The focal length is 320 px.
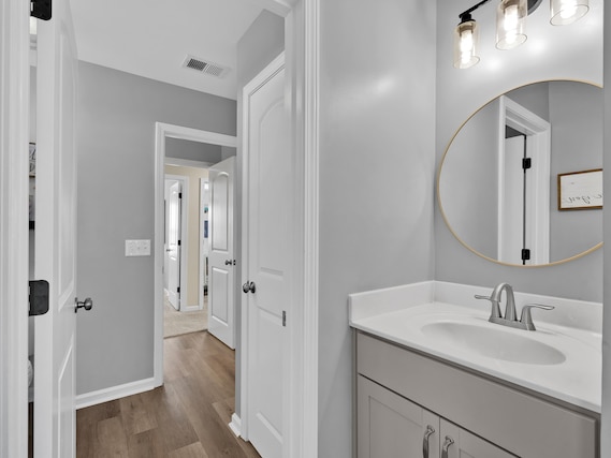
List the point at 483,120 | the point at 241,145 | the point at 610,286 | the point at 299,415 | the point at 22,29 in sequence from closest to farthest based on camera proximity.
the point at 610,286, the point at 22,29, the point at 299,415, the point at 483,120, the point at 241,145

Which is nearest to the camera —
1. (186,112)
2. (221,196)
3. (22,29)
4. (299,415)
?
(22,29)

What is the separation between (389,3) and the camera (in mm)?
1419

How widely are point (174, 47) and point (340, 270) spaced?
82.0 inches

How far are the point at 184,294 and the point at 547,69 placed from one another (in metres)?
4.89

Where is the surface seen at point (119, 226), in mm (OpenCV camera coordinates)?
(-1421, -16, 2455)

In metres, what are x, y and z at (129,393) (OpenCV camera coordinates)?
(-1.34, 1.26, 2.45)

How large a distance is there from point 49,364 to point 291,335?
72 centimetres

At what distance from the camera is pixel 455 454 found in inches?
35.7

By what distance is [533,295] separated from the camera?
1279 millimetres

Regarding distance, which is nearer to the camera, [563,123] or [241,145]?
[563,123]

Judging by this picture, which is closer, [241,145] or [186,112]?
[241,145]

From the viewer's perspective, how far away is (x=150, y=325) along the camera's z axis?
8.50ft

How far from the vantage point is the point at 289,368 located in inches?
48.4

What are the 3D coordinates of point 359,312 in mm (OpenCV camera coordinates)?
(220, 341, 1281)

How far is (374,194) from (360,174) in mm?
115

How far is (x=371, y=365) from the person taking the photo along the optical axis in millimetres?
1187

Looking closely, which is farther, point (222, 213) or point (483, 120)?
point (222, 213)

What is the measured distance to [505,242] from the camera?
4.52 ft

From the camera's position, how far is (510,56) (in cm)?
137

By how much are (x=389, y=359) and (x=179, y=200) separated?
15.2 feet

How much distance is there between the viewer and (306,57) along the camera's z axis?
1.16 meters

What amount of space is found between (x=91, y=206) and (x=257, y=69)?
158cm
